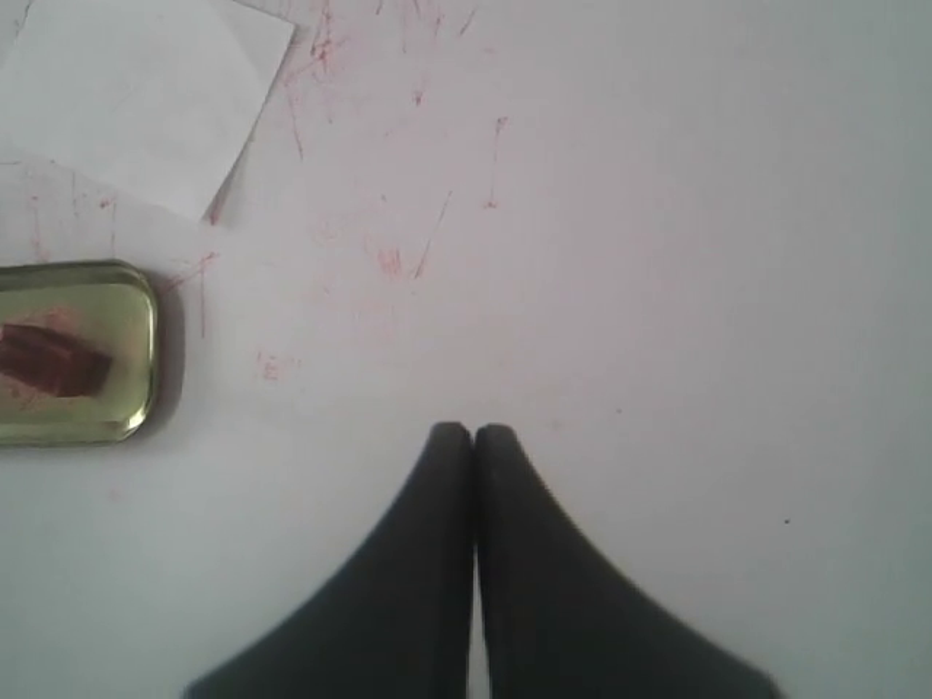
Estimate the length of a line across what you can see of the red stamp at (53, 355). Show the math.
Physical span ≈ 2.9 cm
Opposite edges: (42, 391), (61, 332)
Span in pixels = sqrt((61 - 42)^2 + (391 - 332)^2) = 62 px
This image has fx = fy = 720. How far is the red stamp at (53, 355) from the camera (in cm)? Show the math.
Depth = focal length * physical span / span in pixels = 720 * 2.9 / 62 = 33.7 cm
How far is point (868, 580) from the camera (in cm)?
26.0
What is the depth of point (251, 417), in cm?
31.6
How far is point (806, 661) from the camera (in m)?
0.260
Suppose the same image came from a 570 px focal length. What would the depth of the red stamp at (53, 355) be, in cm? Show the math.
Depth = focal length * physical span / span in pixels = 570 * 2.9 / 62 = 26.7 cm
